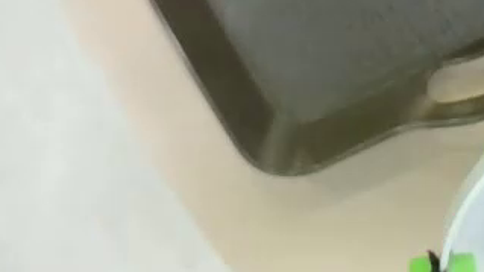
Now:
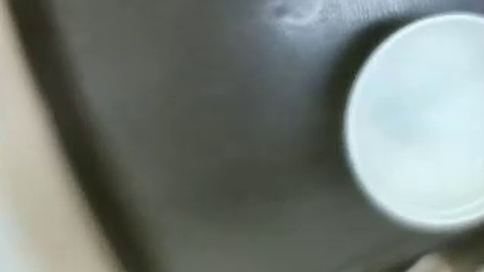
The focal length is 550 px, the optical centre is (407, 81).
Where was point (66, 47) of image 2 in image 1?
out of view
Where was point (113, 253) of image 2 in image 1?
[180, 26]
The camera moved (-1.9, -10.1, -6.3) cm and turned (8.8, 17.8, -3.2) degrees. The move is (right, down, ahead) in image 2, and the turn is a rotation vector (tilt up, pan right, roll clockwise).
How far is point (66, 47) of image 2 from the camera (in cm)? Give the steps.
In image 1: out of view, so can't triangulate
Estimated depth ≈ 26.5 cm
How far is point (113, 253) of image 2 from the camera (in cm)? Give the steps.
In image 1: (180, 26)
Lens distortion: too large to triangulate
Estimated depth ≈ 28.4 cm
